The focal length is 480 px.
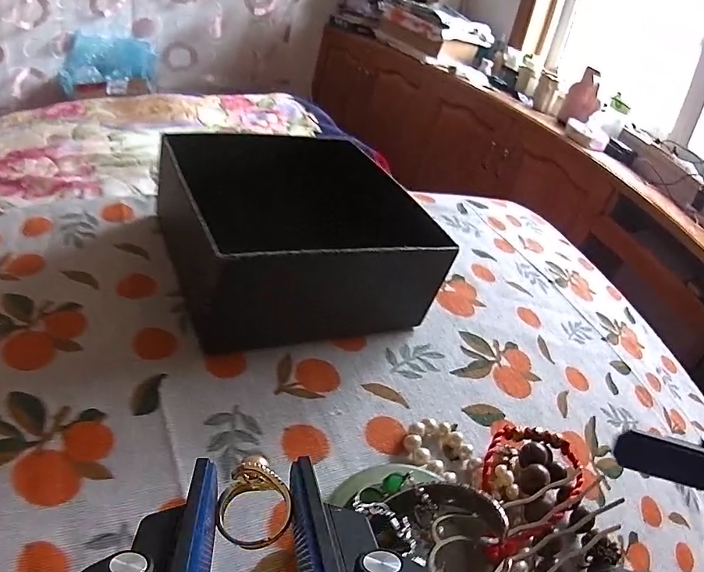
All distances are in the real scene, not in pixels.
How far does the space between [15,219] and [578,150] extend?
1.373 m

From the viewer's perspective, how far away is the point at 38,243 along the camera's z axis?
0.763ft

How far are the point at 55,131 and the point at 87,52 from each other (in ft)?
2.775

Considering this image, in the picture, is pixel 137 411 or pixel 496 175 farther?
pixel 496 175

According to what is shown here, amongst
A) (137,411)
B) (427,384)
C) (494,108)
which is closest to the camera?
(137,411)

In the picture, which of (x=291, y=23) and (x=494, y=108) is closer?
(x=494, y=108)

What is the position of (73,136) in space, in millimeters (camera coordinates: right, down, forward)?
(-641, -385, 976)

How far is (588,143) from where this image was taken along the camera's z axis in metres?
1.275

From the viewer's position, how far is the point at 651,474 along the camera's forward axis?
16.9 centimetres

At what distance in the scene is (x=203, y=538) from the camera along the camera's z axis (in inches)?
3.17

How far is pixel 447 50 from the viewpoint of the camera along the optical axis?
5.358ft

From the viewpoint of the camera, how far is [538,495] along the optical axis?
0.571 feet

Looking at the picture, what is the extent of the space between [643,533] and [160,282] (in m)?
0.302

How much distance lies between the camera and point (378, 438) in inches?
8.01

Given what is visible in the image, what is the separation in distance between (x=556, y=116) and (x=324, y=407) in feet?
5.561

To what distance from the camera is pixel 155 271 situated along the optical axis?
24.3 cm

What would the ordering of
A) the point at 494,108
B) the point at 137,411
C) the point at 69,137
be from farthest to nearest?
the point at 494,108
the point at 69,137
the point at 137,411

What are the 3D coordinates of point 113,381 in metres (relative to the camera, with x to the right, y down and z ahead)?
(-0.099, 0.039, 0.181)

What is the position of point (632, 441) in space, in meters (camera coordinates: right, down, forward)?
(0.123, 0.059, 0.172)

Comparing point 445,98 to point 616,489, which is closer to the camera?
point 616,489

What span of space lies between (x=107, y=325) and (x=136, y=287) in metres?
0.031

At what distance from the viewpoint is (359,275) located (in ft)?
0.711

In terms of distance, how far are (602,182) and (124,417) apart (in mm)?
1358
